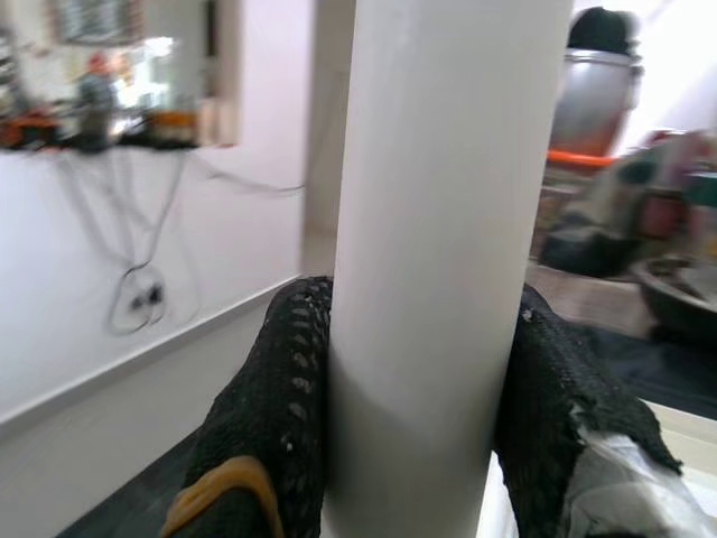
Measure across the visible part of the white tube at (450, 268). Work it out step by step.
Real size ≈ 2.8 cm
Edges: (337, 259), (523, 274)
Apparent size = sqrt((523 - 337)^2 + (274 - 259)^2) = 187 px
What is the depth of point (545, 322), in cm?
7.3
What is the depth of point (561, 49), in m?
0.063
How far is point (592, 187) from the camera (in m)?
0.962
